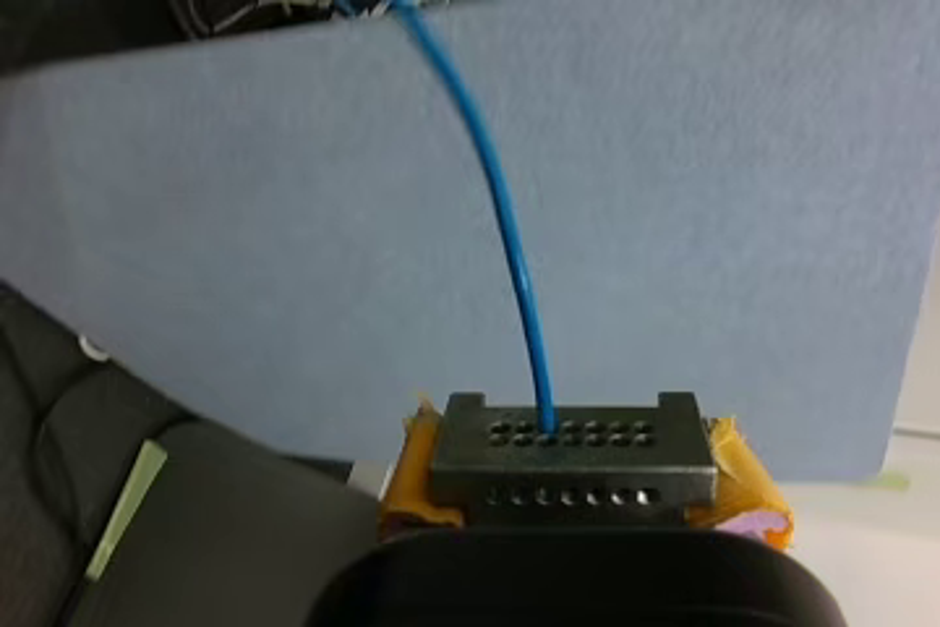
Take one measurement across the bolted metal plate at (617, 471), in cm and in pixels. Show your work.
Real span ≈ 3.9 cm
Edge pixels: (434, 458), (711, 458)
Span in the image = 711 - 434 = 277 px
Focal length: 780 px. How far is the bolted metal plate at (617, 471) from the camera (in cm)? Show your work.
Distance from the camera = focal length * real span / span in the image = 780 * 3.9 / 277 = 11.0 cm
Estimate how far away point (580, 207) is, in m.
0.462
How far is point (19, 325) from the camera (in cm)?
62.3
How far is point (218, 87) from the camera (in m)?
0.411
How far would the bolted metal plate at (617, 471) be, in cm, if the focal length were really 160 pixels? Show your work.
Distance from the camera = focal length * real span / span in the image = 160 * 3.9 / 277 = 2.3 cm
